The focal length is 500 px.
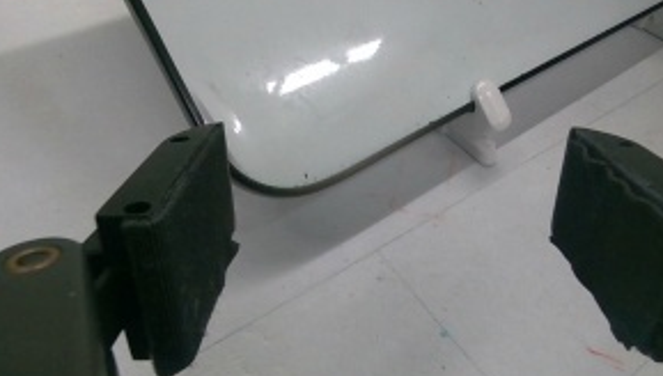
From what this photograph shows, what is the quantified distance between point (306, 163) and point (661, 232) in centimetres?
12.3

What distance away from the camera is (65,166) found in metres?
0.229

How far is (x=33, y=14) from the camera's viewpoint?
1.007 ft

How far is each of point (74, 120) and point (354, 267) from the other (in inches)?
6.14

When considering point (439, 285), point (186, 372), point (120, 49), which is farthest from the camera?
point (120, 49)

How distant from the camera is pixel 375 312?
0.180 m

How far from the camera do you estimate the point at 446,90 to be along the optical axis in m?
0.205

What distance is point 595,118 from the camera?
0.250 metres

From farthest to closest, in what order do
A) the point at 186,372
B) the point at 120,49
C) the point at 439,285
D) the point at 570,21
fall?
the point at 120,49, the point at 570,21, the point at 439,285, the point at 186,372

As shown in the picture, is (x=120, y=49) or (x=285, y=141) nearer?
(x=285, y=141)

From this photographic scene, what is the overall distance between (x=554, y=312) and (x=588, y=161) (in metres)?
0.105

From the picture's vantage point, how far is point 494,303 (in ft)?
0.598

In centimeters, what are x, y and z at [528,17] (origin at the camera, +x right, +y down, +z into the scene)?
(9.1, -7.9, 22.6)

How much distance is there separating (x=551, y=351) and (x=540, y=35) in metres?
0.143

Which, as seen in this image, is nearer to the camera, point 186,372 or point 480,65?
point 186,372

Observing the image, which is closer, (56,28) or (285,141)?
(285,141)

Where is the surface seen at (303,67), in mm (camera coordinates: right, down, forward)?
(-10, -43, 183)

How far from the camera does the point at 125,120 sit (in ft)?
0.813

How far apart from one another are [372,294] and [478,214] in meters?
0.061

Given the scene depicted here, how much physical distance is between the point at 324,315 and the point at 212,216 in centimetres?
9.2

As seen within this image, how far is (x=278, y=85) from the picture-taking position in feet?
0.587

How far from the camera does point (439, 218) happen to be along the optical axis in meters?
0.208

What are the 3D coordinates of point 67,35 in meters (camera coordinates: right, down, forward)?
(-0.149, -0.086, 0.294)
